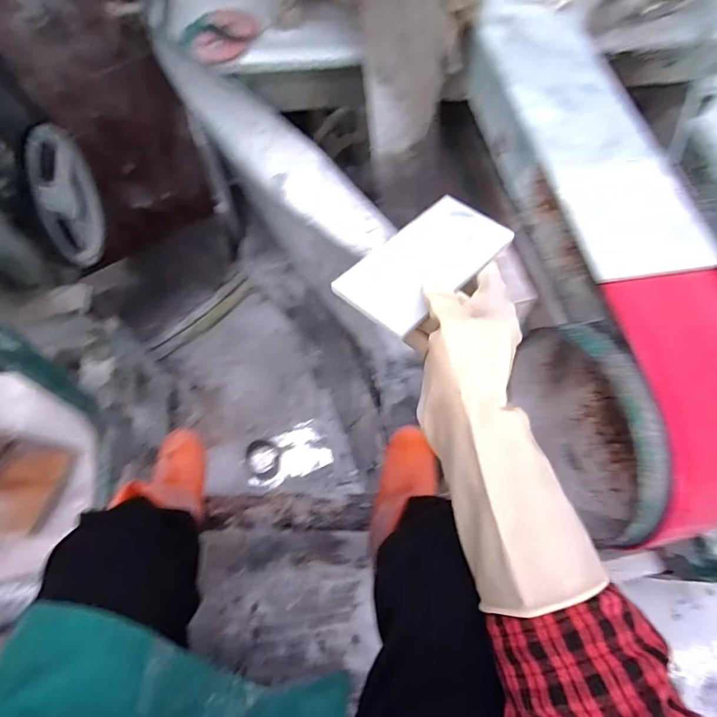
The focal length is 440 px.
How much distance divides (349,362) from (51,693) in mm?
798

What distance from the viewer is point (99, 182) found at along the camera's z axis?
3.526 feet

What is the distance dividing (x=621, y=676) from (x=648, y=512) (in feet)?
0.896

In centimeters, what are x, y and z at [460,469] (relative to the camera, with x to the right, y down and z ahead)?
(6.4, 7.0, 27.5)

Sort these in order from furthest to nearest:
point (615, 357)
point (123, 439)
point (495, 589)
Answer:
point (123, 439) > point (615, 357) > point (495, 589)

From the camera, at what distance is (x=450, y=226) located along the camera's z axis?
0.385 m

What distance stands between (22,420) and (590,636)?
0.768 m

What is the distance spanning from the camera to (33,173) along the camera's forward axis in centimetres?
59.1

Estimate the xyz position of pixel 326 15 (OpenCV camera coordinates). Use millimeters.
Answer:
(-49, -520, 664)

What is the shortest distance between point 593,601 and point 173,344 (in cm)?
111.0

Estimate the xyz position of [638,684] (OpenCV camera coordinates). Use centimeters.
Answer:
(13.5, 15.8, 21.2)

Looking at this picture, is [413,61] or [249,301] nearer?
[413,61]

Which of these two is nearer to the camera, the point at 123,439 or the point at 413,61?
the point at 413,61

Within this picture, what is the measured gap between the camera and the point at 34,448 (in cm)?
64.7

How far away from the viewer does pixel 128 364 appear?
80.3cm

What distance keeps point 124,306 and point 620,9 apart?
1.216m

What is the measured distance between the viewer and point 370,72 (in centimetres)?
63.8

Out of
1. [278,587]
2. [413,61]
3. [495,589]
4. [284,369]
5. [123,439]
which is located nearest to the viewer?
[495,589]

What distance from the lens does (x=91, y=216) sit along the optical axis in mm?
749

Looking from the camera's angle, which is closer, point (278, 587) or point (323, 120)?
point (278, 587)

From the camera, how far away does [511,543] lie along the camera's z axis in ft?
0.787

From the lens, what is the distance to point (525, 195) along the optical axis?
54.5 cm

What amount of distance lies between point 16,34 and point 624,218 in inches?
38.20
